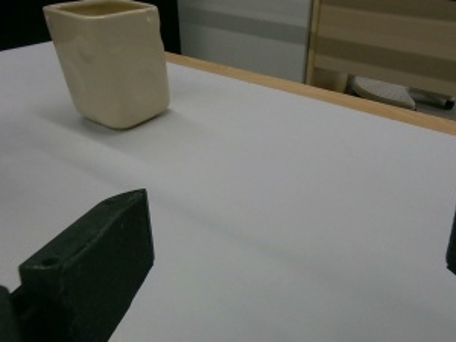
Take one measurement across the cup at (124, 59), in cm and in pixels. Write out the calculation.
True span ≈ 9.8 cm
Edges: (62, 70), (164, 53)
Apparent span = sqrt((164 - 62)^2 + (70 - 53)^2) = 103 px
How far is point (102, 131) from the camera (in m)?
0.33
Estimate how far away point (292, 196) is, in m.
0.26
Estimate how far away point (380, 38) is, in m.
1.30
